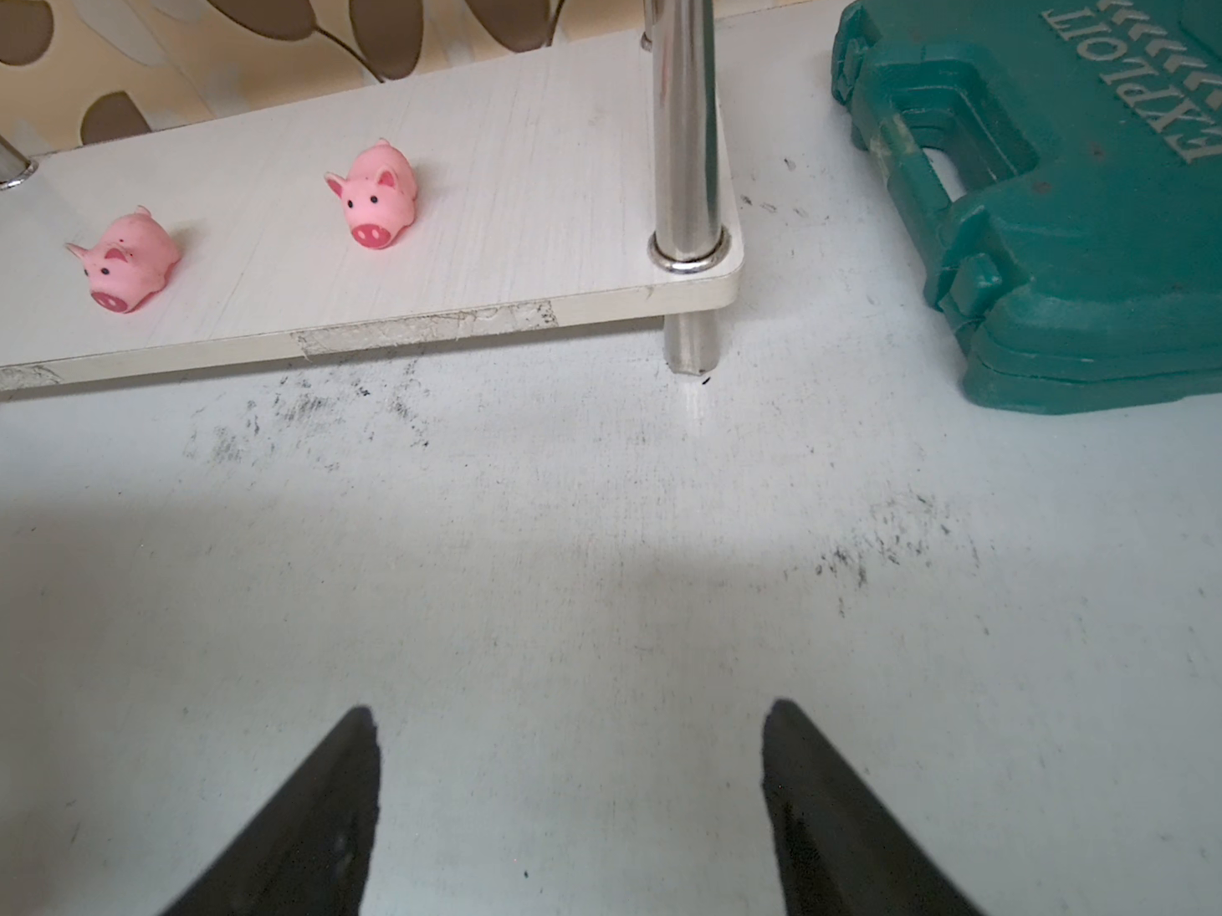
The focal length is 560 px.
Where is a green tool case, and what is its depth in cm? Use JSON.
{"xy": [1122, 75], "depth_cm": 22.9}
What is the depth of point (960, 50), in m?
0.26
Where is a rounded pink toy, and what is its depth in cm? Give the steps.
Position in the image: (375, 193)
Opposite edges: (345, 217), (413, 173)
Apparent size = √((413 − 345)² + (217 − 173)²) = 81 px
True size ≈ 3.8 cm
Distance = focal length × true size ÷ apparent size = 560 × 3.8 ÷ 81 = 26.3 cm
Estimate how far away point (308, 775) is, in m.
0.08
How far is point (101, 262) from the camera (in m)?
0.29
